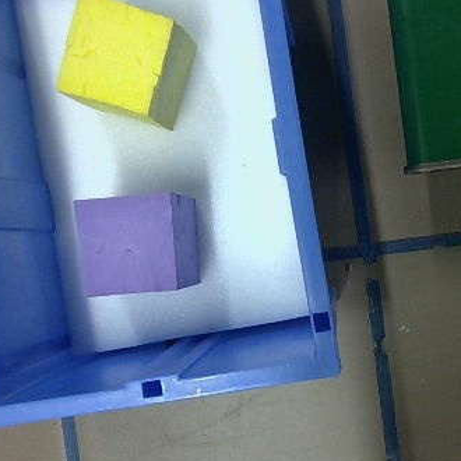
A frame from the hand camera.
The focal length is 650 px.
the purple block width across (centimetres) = 7.2
